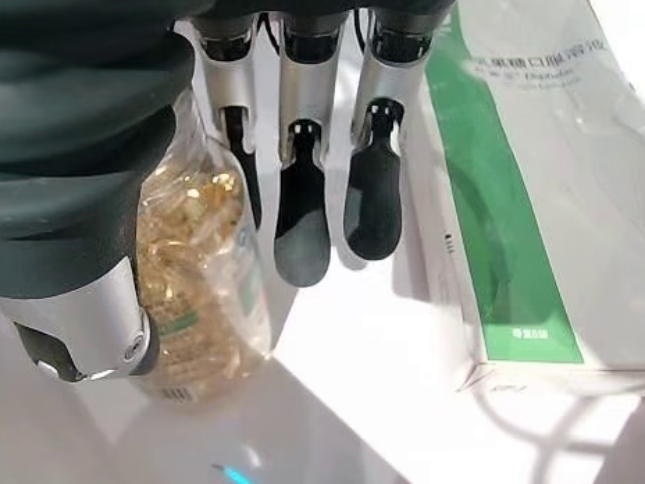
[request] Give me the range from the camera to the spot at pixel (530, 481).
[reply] The camera sees the spot at pixel (530, 481) at a depth of 5.2 in.
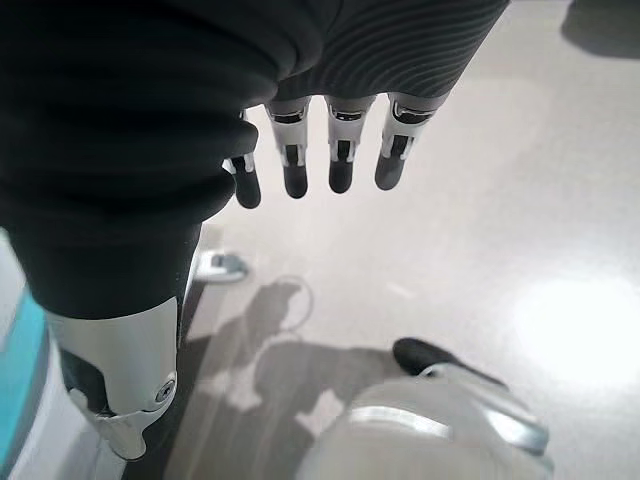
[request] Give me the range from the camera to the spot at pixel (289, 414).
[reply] The camera sees the spot at pixel (289, 414) at a depth of 26.7 in.
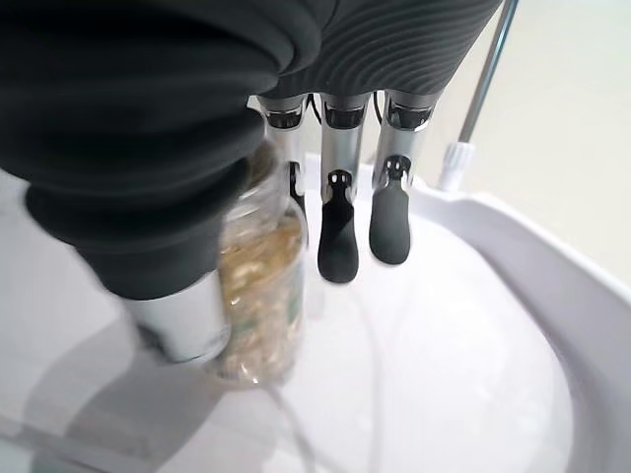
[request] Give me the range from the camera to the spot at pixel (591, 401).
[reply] The camera sees the spot at pixel (591, 401) at a depth of 5.7 in.
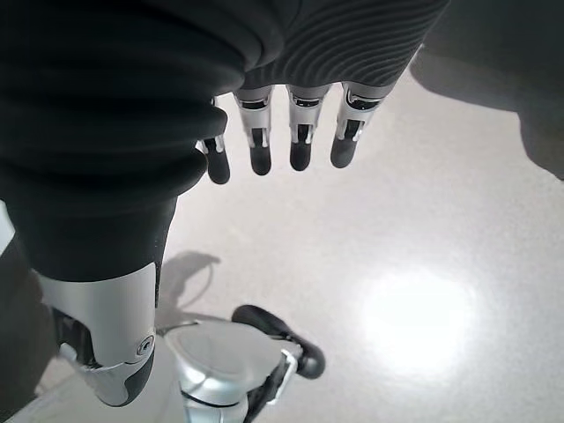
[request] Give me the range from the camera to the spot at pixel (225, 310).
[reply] The camera sees the spot at pixel (225, 310) at a depth of 22.9 in.
